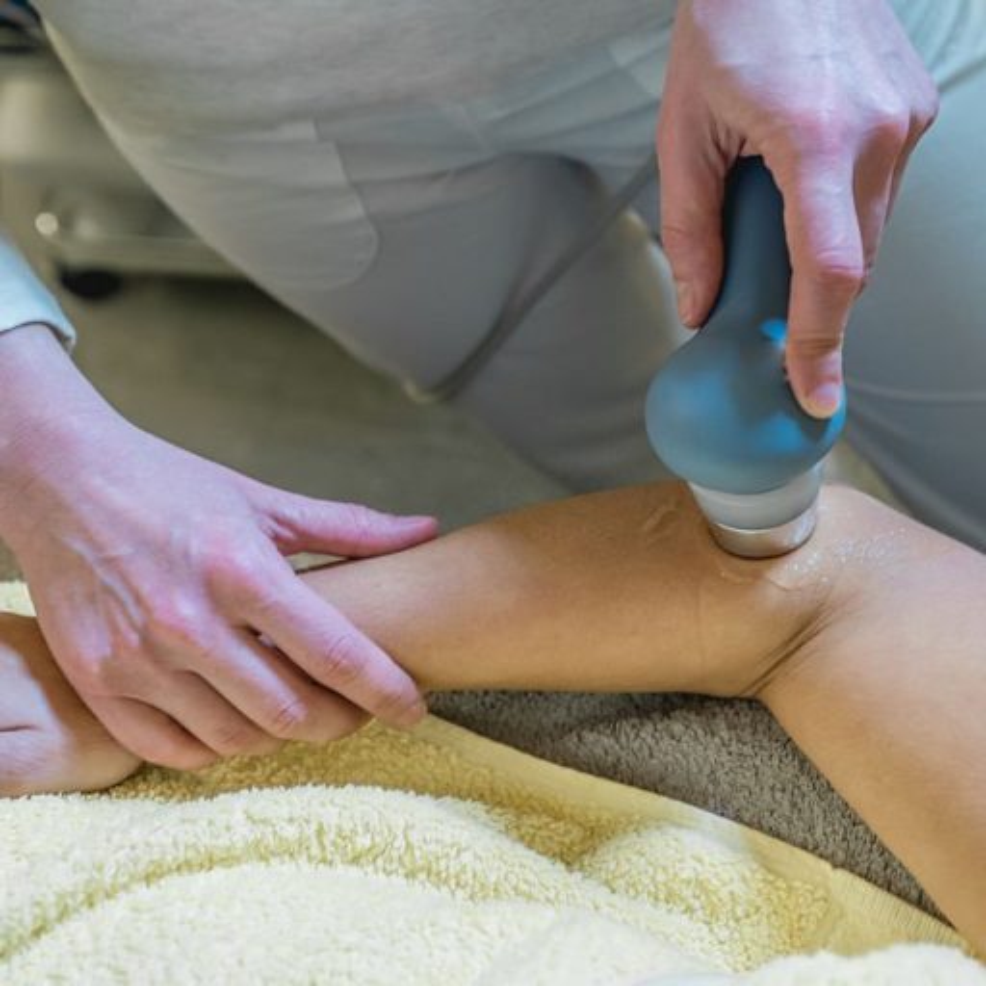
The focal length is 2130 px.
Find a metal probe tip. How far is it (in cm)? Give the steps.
Pixel: (765, 536)
Opposite edges: (717, 544), (813, 528)
Apparent span = sqrt((813 - 717)**2 + (544 - 528)**2) = 97 px
Physical span ~ 3.5 cm
Distance = focal length * physical span / apparent span = 2130 * 3.5 / 97 = 76.9 cm
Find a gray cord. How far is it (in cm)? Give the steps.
Pixel: (532, 295)
Opposite edges: (428, 403), (655, 158)
Apparent span = sqrt((655 - 428)**2 + (403 - 158)**2) = 334 px
Physical span ~ 16.1 cm
Distance = focal length * physical span / apparent span = 2130 * 16.1 / 334 = 102.7 cm
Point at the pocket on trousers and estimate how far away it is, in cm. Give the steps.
Pixel: (264, 201)
Opposite edges: (108, 126), (374, 255)
Apparent span = sqrt((374 - 108)**2 + (255 - 126)**2) = 296 px
Physical span ~ 13.3 cm
Distance = focal length * physical span / apparent span = 2130 * 13.3 / 296 = 95.7 cm
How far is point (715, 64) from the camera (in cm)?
72.3
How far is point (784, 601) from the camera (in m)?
0.778
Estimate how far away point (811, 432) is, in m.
0.699
